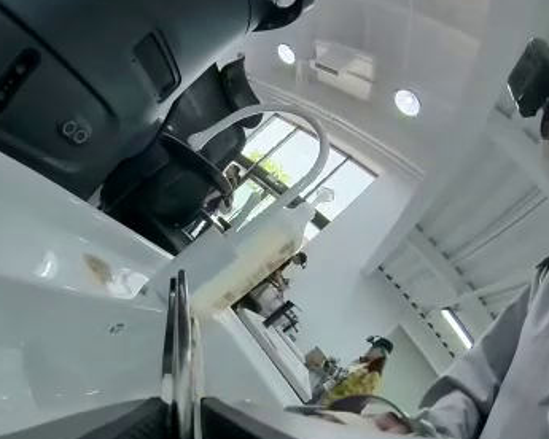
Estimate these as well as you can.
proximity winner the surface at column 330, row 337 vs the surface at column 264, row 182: surface at column 330, row 337
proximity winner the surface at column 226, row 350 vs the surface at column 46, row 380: surface at column 46, row 380
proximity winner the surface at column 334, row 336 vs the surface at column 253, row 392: surface at column 253, row 392
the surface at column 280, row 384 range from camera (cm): 43
